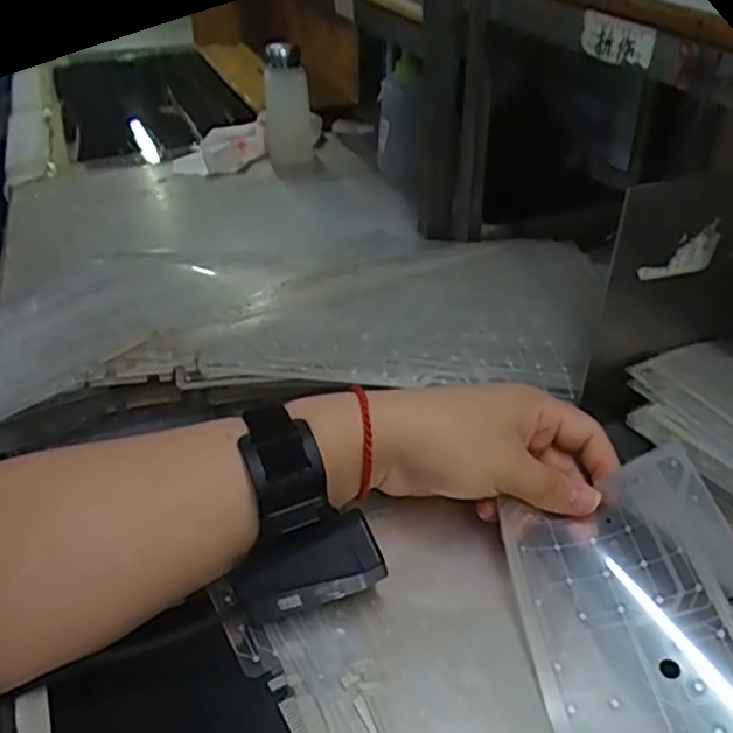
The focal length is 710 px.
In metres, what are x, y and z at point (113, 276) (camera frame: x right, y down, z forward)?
(-0.194, -0.069, 0.542)

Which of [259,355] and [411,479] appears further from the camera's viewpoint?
[259,355]

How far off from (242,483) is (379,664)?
0.351 feet

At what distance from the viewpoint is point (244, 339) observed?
0.466 metres

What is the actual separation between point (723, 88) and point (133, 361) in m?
0.352

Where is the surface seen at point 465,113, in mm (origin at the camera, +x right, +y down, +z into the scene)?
(83, -212, 594)

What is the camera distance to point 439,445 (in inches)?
13.91

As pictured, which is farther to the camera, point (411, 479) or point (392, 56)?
point (392, 56)

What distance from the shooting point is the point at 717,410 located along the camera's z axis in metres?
0.417

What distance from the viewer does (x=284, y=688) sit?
12.80 inches

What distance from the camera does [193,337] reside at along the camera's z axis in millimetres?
454

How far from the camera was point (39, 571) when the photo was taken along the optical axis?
31.3 centimetres

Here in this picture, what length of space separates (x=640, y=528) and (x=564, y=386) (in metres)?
0.126

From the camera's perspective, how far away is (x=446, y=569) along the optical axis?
380 mm

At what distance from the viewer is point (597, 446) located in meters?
0.387

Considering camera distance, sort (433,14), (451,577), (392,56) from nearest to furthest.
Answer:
(451,577)
(433,14)
(392,56)

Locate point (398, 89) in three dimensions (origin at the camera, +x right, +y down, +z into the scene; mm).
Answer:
(38, -324, 828)

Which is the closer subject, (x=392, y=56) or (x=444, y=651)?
(x=444, y=651)

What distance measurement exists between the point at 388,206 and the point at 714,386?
468 millimetres

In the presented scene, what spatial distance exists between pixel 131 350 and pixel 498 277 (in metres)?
0.267

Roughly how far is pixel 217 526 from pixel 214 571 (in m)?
0.026

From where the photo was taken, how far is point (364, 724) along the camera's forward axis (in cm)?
31.1

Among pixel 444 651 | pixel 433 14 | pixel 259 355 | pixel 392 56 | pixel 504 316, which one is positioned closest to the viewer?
pixel 444 651
